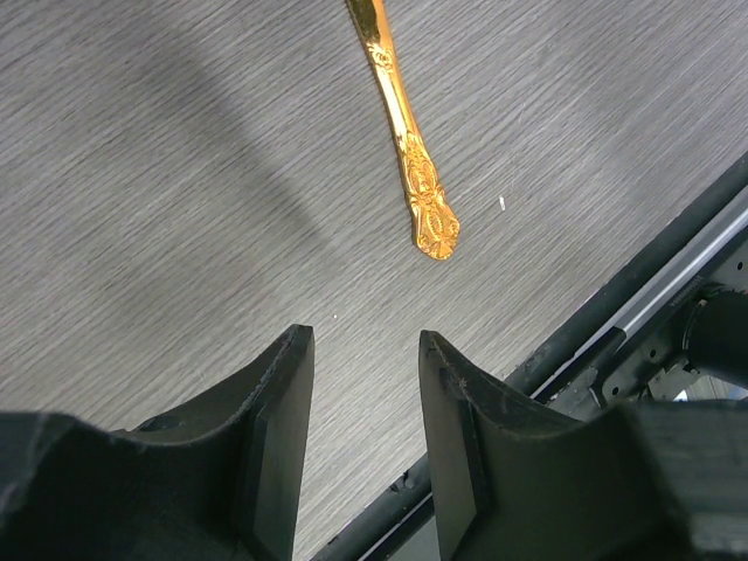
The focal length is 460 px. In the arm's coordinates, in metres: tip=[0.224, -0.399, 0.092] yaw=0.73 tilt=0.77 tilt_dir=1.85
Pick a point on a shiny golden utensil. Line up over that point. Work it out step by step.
Shiny golden utensil: pixel (435, 221)
Going straight down, the gripper lands at: (301, 291)
Gap right in the picture ≈ 0.070 m
Gap up in the picture ≈ 0.032 m
Picture right, in the arm's axes = (cos(yaw), sin(yaw)) = (cos(0.73), sin(0.73)) = (0.745, 0.667)
Picture up, in the arm's axes = (-sin(yaw), cos(yaw)) = (-0.667, 0.745)
Move = gap right · picture right + gap up · picture up = 0.070 · (0.745, 0.667) + 0.032 · (-0.667, 0.745) = (0.031, 0.071) m
New position = tip + move = (0.224, -0.399) + (0.031, 0.071) = (0.255, -0.328) m
Distance to move = √(0.031² + 0.071²) = 0.077 m
Already lined up (within 0.02 m)? 0.077 ≥ 0.02, so no
